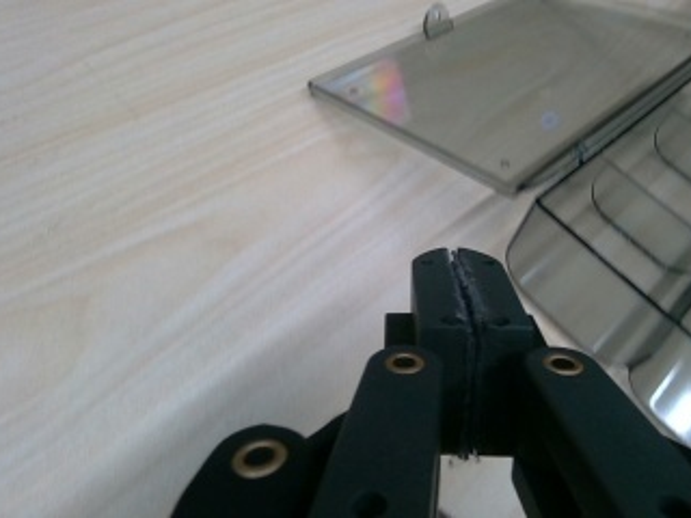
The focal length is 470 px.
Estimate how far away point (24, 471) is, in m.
0.133
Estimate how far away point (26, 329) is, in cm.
15.2
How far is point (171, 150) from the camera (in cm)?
19.8
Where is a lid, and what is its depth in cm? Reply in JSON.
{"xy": [508, 91], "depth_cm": 25.1}
